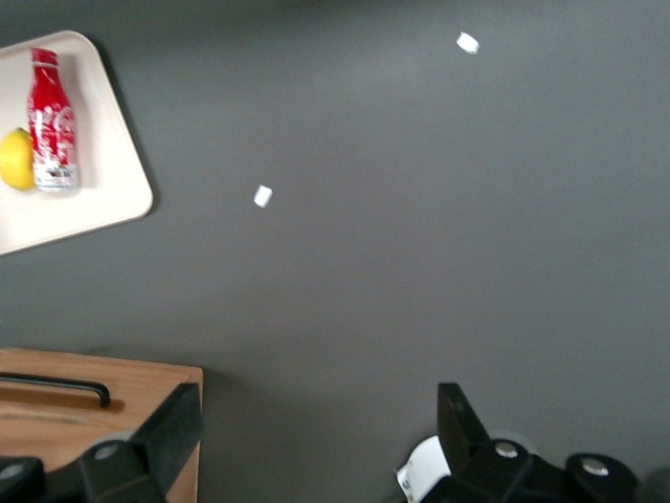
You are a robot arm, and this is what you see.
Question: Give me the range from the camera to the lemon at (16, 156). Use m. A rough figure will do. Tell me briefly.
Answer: From the lens, the lemon at (16, 156) is about 0.56 m away.

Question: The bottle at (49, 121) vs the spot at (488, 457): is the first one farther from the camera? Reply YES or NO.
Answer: YES

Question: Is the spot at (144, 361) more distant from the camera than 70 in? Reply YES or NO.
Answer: NO

